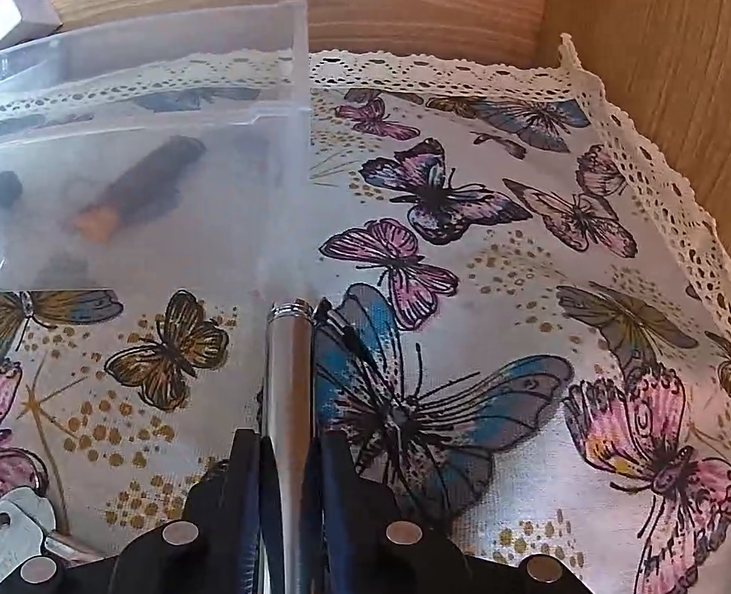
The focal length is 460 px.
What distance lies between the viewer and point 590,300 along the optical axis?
0.530 ft

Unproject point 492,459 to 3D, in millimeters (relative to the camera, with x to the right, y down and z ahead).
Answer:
(34, 40, 109)

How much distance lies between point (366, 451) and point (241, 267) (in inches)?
3.09

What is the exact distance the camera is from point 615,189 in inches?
9.77

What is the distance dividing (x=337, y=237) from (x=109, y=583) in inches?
6.04

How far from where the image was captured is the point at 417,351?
15.4 centimetres

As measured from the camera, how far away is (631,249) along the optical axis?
0.705ft

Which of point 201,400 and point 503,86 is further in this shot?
point 503,86

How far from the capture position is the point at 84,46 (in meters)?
0.220

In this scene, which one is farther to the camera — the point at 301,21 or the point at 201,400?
the point at 301,21

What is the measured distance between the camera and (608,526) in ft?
0.358

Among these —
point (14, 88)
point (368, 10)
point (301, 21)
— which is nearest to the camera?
point (301, 21)

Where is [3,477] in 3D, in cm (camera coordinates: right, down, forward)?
(-11.1, 5.5, 10.2)

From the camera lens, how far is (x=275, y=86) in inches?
11.63

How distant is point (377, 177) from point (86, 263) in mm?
140

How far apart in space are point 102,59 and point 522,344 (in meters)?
0.305

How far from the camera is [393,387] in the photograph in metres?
0.143

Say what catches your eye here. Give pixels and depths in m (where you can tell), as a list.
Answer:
- silver metal tube (290, 408): 0.115 m
- clear plastic bin (119, 140)
